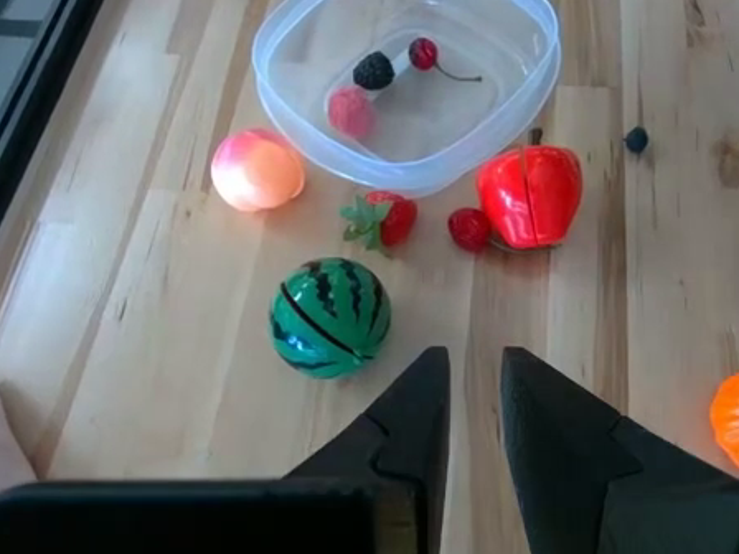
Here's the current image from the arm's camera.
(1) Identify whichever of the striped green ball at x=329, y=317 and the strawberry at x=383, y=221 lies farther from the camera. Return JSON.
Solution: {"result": "strawberry"}
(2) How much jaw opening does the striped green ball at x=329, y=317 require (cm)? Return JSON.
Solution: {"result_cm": 5.9}
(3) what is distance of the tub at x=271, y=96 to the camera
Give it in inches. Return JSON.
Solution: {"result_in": 14.5}
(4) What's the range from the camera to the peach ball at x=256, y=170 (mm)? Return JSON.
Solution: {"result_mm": 310}
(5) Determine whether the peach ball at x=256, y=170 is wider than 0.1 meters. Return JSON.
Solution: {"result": false}
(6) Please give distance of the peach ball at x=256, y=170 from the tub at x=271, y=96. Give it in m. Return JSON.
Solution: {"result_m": 0.087}
